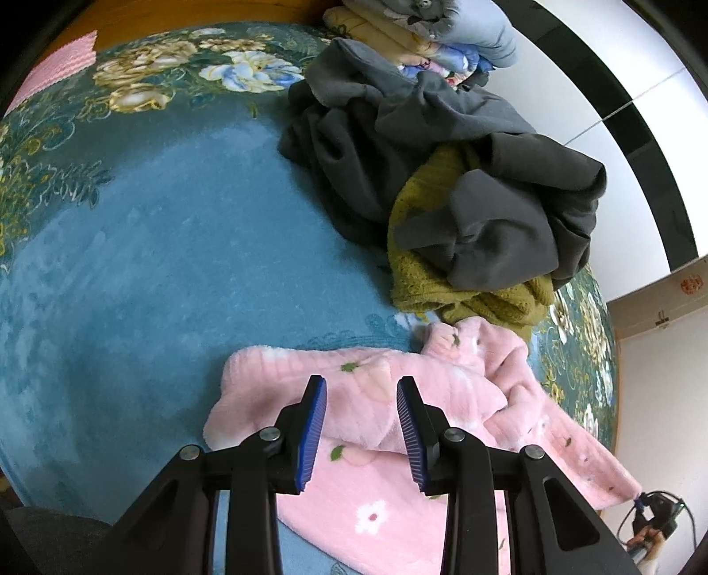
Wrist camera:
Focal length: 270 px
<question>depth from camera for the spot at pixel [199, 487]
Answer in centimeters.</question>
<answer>5.2 centimeters</answer>
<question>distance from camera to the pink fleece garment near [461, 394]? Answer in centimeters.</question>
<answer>18.9 centimeters</answer>
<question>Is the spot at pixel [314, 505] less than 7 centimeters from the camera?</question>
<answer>No</answer>
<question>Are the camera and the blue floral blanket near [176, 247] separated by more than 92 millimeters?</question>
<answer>Yes</answer>
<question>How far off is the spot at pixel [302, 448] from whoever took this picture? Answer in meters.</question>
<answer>0.072 meters</answer>
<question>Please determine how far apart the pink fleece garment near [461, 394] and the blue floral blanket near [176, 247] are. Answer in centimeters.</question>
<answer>26.0 centimeters</answer>
